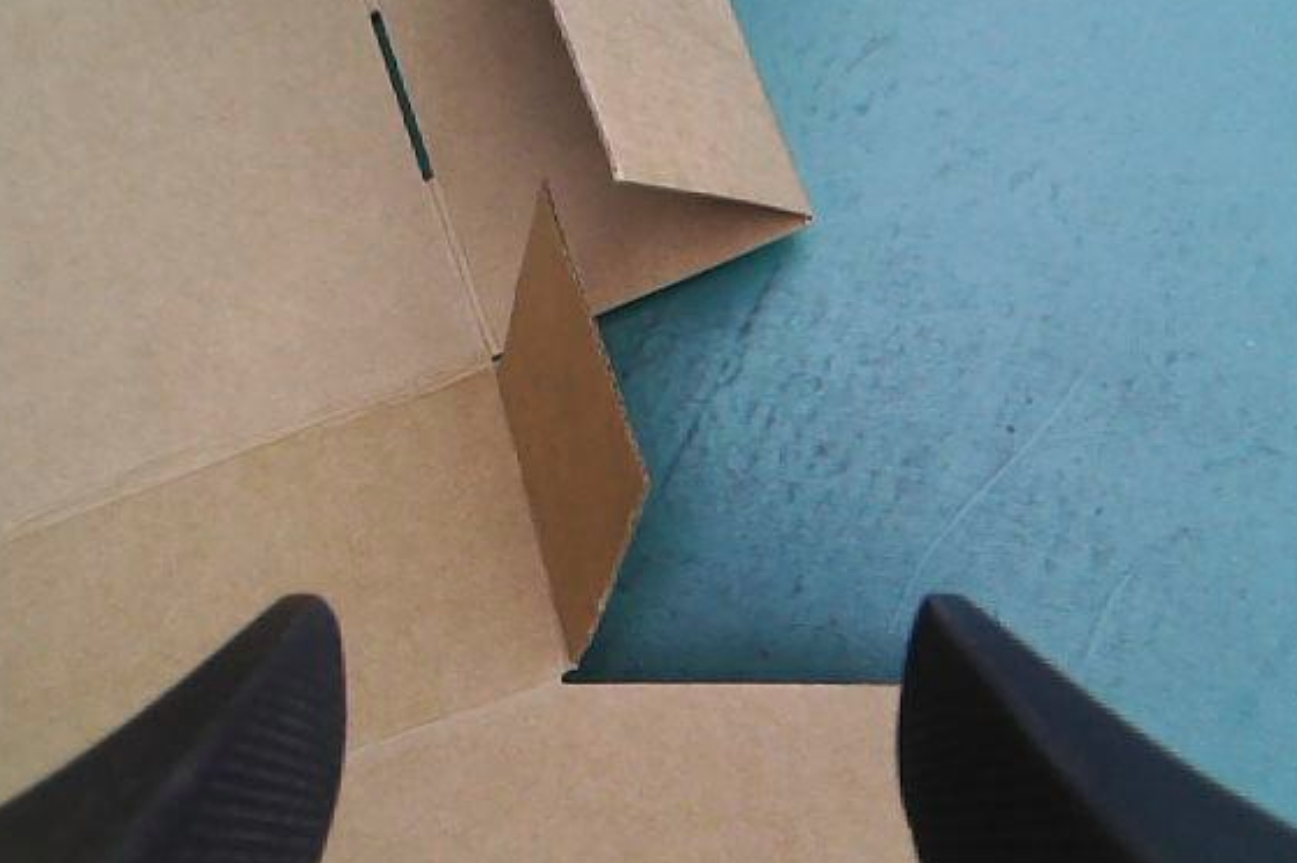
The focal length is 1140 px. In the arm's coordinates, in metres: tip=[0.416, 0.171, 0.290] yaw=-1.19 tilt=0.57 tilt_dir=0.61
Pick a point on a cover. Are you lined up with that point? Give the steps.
Cover: at (680, 70)
Where the gripper would land: (707, 628)
Gap right in the picture ≈ -0.002 m
Gap up in the picture ≈ 0.134 m
Picture right, in the arm's axes = (cos(yaw), sin(yaw)) = (cos(-1.19), sin(-1.19)) = (0.372, -0.928)
Picture up, in the arm's axes = (-sin(yaw), cos(yaw)) = (0.928, 0.372)
Move = gap right × picture right + gap up × picture up = -0.002 × (0.372, -0.928) + 0.134 × (0.928, 0.372) = (0.124, 0.052) m
Target = tip + move = (0.416, 0.171) + (0.124, 0.052) = (0.540, 0.223) m
Distance to move = √(0.124² + 0.052²) = 0.134 m
Lined up (within 0.02 m)? 0.134 ≥ 0.02, so no
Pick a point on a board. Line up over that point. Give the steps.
Board: at (140, 219)
Where the gripper would land: (707, 628)
Gap right in the picture ≈ -0.178 m
Gap up in the picture ≈ 0.124 m
Picture right, in the arm's axes = (cos(yaw), sin(yaw)) = (cos(-1.19), sin(-1.19)) = (0.372, -0.928)
Picture up, in the arm's axes = (-sin(yaw), cos(yaw)) = (0.928, 0.372)
Move = gap right × picture right + gap up × picture up = -0.178 × (0.372, -0.928) + 0.124 × (0.928, 0.372) = (0.049, 0.211) m
Target = tip + move = (0.416, 0.171) + (0.049, 0.211) = (0.465, 0.382) m
Distance to move = √(0.049² + 0.211²) = 0.217 m
Lined up already (within 0.02 m)? 0.217 ≥ 0.02, so no
